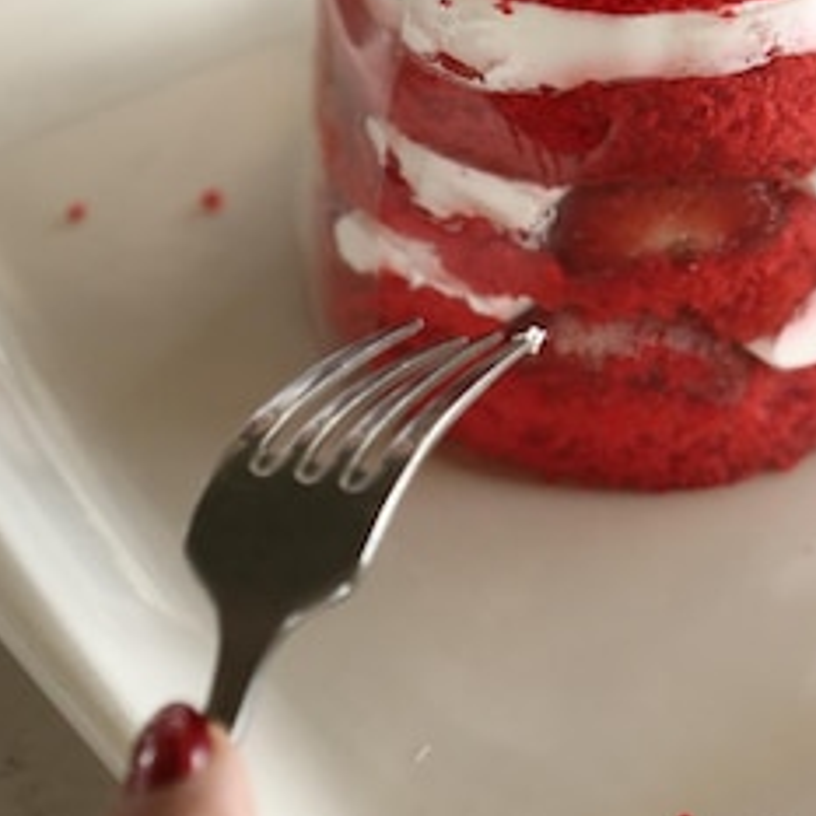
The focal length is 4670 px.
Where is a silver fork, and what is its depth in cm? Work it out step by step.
Pixel: (327, 485)
Opposite edges: (208, 712), (527, 327)
Size in pixels = sqrt((527 - 208)**2 + (712 - 327)**2) = 500 px
Actual size ~ 5.8 cm
Depth = focal length * actual size / size in pixels = 4670 * 5.8 / 500 = 54.2 cm
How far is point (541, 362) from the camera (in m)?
0.57
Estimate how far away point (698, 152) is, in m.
0.56
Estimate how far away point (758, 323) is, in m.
0.58
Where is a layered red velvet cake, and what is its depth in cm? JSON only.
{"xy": [635, 54], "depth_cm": 54.8}
